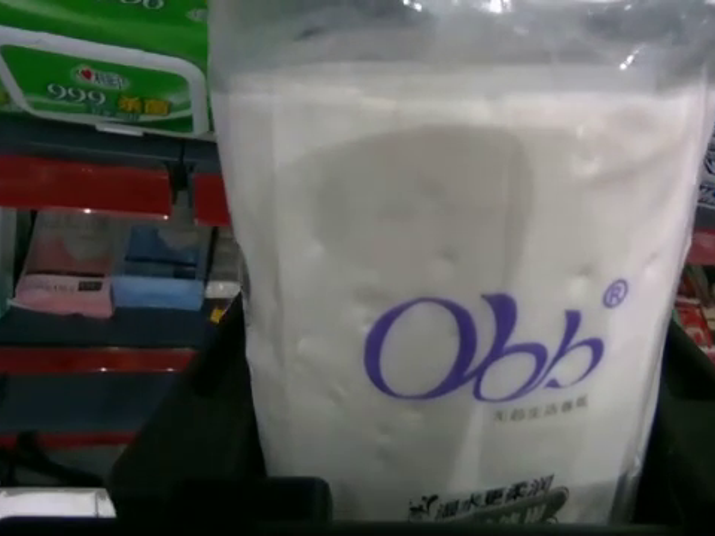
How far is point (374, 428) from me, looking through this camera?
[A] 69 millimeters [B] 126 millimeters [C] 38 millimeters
[A]
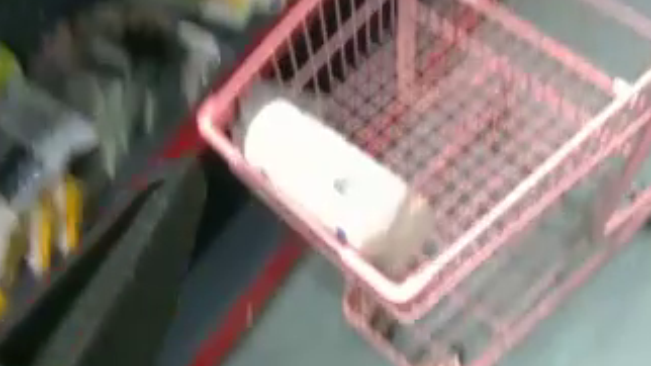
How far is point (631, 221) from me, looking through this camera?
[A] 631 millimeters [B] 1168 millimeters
[B]
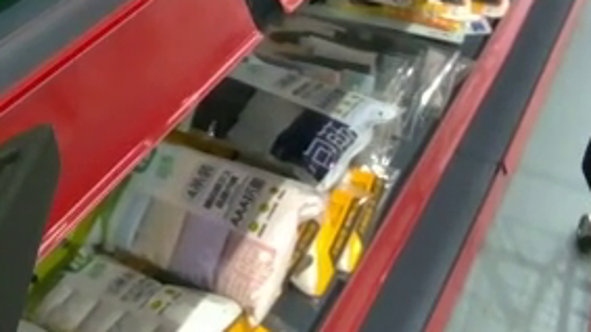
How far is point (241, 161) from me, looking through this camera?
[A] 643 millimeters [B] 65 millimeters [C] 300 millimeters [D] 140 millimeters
[A]
